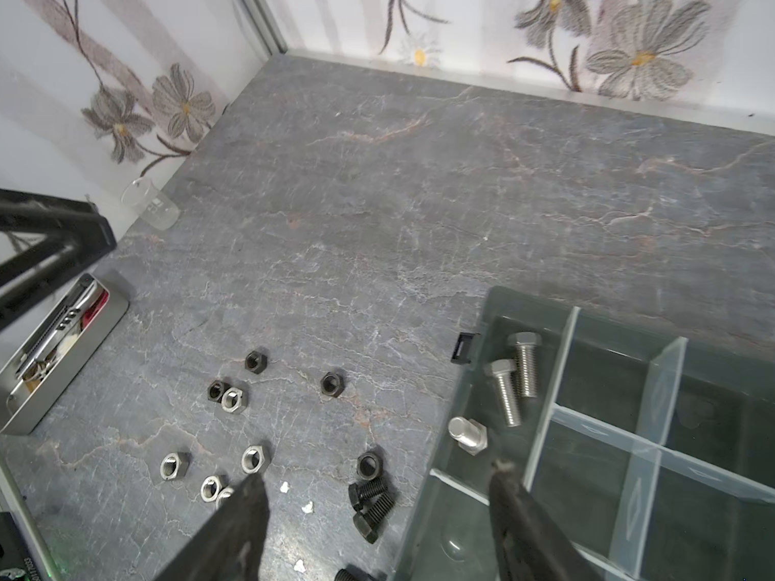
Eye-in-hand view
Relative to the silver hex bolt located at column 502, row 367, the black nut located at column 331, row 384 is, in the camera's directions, 15 cm left, 3 cm down and 6 cm forward.
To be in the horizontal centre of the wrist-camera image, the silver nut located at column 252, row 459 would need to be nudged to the right.
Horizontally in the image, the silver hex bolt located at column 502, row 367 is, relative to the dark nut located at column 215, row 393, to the right.
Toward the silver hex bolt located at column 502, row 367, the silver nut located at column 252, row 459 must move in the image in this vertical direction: up.
